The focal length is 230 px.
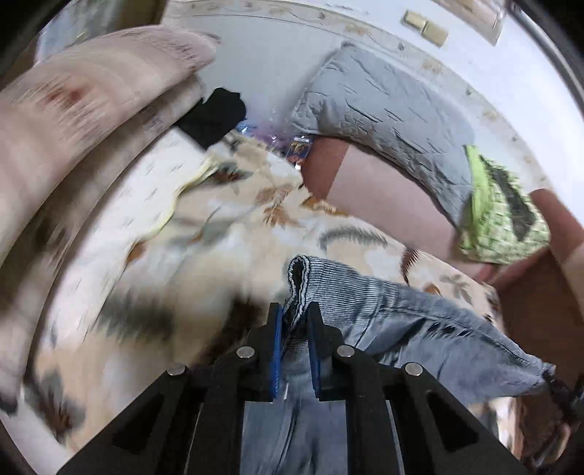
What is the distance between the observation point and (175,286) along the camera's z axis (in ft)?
0.930

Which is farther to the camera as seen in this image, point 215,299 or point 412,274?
point 412,274

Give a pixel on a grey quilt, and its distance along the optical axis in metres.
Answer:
[383, 106], 0.451 metres

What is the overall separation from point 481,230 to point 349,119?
0.491 metres

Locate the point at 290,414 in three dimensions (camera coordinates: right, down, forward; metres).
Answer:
(0.000, 0.148, 0.162)

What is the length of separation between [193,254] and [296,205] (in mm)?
284

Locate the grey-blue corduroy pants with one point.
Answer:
[394,311]

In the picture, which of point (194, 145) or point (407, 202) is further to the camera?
point (407, 202)

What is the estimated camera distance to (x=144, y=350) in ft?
0.689

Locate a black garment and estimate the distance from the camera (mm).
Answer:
[215, 117], 520 mm

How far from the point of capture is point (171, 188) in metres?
0.356

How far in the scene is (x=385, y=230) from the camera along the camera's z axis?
0.609m

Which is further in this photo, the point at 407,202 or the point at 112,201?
the point at 407,202

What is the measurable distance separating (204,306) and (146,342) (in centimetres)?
9.6

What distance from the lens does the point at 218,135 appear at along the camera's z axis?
52.3 centimetres

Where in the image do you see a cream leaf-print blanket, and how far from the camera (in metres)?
(204,234), 0.359 metres

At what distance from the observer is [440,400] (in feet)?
0.152

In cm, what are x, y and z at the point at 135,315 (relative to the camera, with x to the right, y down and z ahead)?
(-20.4, 8.6, 23.4)

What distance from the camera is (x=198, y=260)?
0.317 meters

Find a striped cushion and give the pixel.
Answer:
(84, 95)

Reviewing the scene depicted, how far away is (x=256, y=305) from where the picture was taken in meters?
0.316

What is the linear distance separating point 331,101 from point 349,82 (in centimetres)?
8.5
